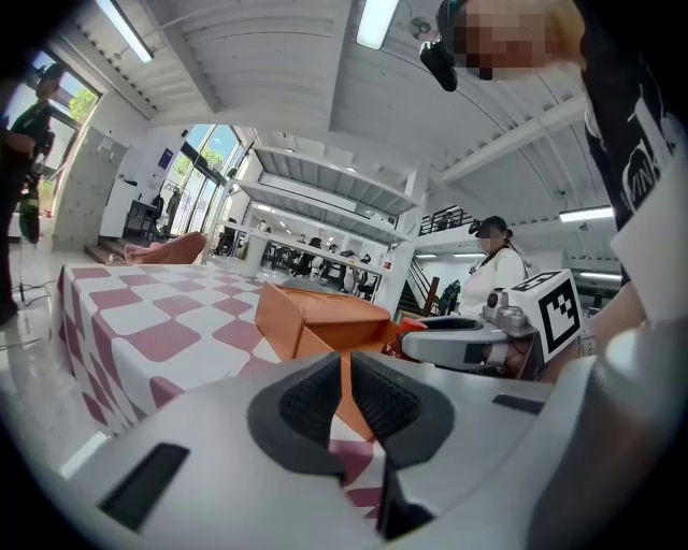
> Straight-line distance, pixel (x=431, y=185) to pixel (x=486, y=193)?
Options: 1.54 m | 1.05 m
1.05 m
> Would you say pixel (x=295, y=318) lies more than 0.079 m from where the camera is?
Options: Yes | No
Yes
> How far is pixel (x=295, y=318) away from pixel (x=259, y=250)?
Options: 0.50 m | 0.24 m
0.50 m
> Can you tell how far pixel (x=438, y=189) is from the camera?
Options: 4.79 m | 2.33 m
2.33 m
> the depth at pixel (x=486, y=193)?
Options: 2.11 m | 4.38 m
2.11 m
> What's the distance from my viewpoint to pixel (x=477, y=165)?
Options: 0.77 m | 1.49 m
1.49 m
